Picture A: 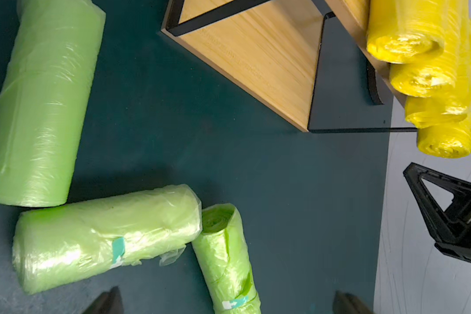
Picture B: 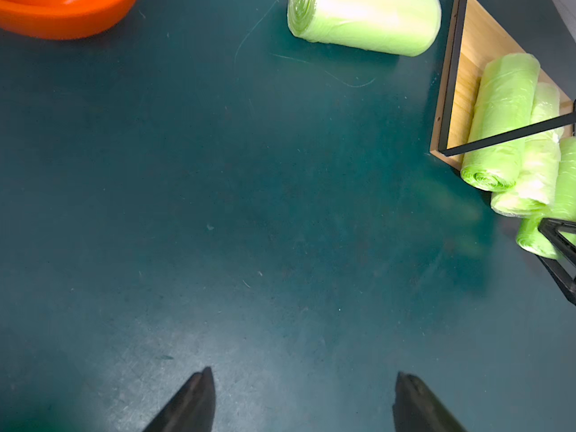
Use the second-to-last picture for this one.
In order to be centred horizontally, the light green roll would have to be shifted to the right.
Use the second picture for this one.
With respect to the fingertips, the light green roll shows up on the right side of the frame.
